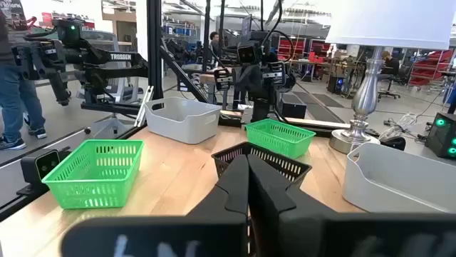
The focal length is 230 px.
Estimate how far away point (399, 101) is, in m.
4.468
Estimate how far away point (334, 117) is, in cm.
345.7
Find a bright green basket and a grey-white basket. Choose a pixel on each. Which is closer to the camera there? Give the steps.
Bright green basket: pixel (273, 136), depth ≈ 56.0 cm
Grey-white basket: pixel (397, 182), depth ≈ 45.8 cm
Compare the depths: 45.8 < 56.0
Closer: grey-white basket
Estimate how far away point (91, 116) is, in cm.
301.9
